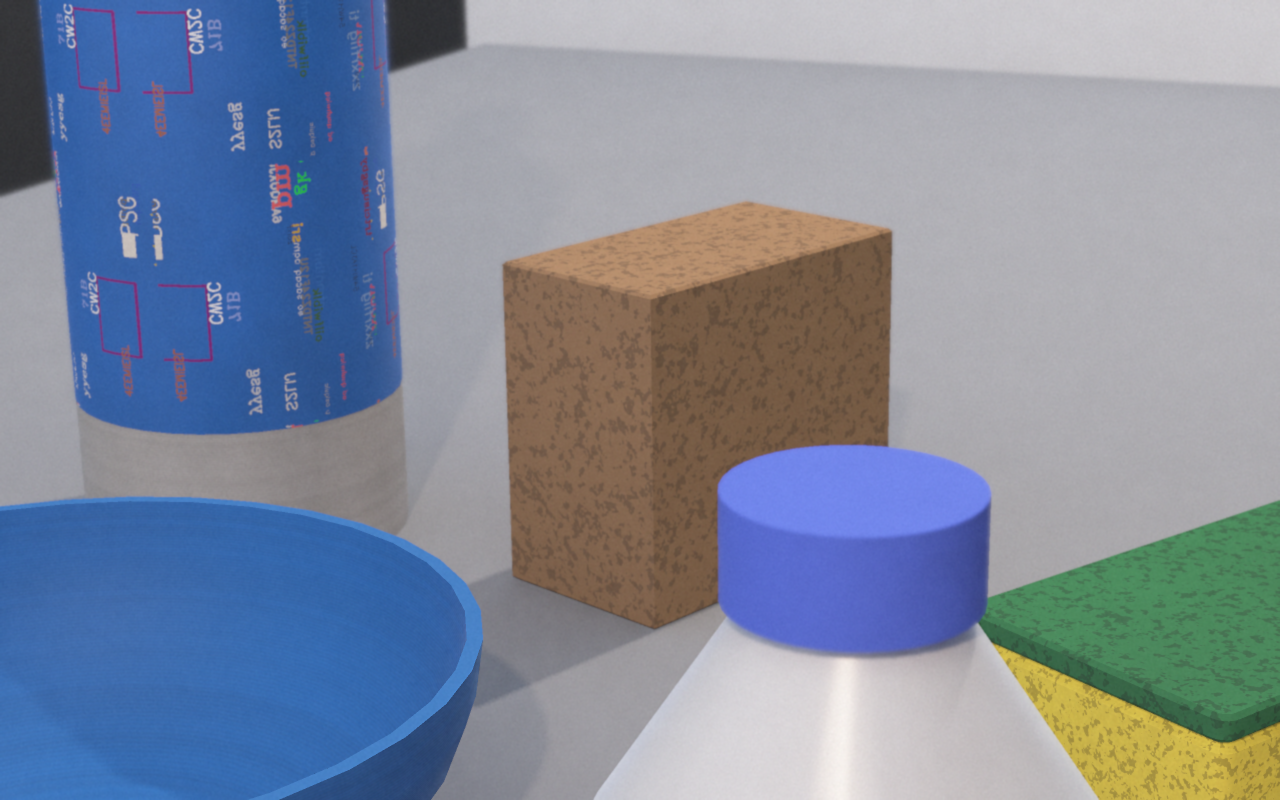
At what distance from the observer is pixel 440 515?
63.7cm

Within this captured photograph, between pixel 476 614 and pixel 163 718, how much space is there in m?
0.09

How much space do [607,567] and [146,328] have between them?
13.1 centimetres

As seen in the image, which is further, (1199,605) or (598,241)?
(598,241)

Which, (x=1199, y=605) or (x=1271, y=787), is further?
(x=1199, y=605)

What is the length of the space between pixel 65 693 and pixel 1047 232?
1.852 feet

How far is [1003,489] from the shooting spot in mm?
651

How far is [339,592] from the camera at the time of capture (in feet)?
1.57

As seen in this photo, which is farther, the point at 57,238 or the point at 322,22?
the point at 57,238

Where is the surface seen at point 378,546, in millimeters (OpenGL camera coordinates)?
(-54, -30, -468)

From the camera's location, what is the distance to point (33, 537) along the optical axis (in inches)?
19.25

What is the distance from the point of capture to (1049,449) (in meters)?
0.68

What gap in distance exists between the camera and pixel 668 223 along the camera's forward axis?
1.976 feet

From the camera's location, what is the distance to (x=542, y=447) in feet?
1.87

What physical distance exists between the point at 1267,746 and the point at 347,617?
18.7 centimetres

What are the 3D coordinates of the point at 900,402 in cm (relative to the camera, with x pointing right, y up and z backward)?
(8.4, -0.1, -73.0)

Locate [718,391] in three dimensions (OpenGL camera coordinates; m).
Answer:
(0.019, 0.002, -0.556)

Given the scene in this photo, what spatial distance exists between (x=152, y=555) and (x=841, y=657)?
0.917ft

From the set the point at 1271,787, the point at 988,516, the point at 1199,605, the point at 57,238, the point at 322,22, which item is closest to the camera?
the point at 988,516

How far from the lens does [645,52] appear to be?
1.42 m

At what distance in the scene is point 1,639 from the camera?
19.11 inches

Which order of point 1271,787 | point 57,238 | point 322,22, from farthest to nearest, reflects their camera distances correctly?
point 57,238, point 322,22, point 1271,787

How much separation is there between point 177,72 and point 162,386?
8.1 cm
